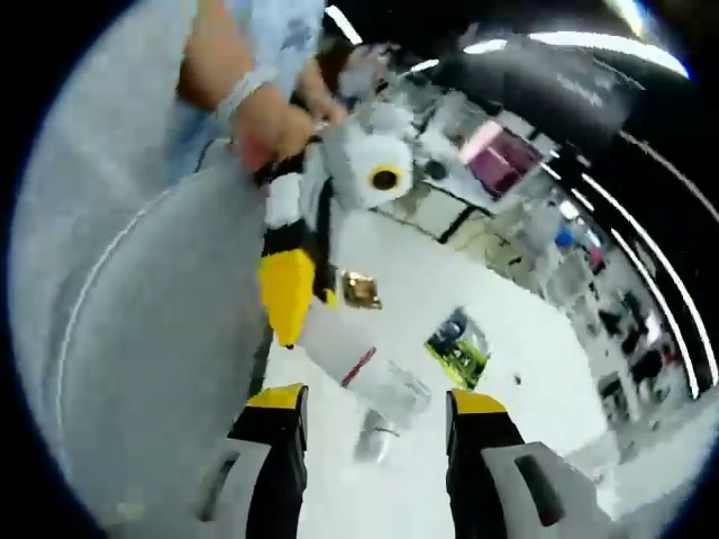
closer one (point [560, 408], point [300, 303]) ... point [300, 303]
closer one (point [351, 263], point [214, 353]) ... point [214, 353]
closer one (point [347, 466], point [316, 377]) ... point [347, 466]
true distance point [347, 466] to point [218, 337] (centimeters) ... 19.9
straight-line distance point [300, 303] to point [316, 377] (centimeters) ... 17.1
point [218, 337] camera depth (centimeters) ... 21.8
